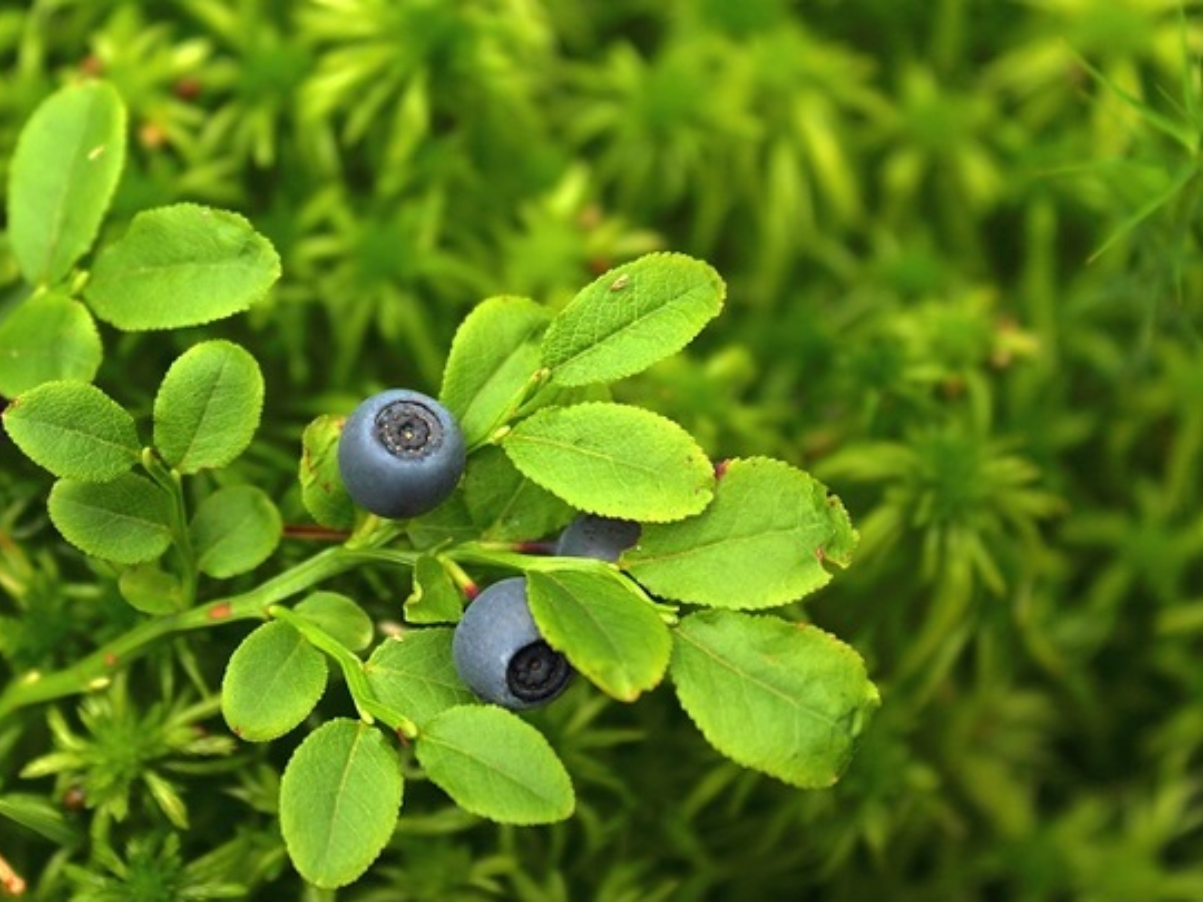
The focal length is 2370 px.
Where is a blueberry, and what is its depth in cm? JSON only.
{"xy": [399, 455], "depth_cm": 14.8}
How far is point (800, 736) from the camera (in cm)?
14.4
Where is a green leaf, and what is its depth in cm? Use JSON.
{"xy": [749, 542], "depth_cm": 14.9}
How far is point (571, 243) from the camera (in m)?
0.20
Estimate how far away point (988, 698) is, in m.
0.20
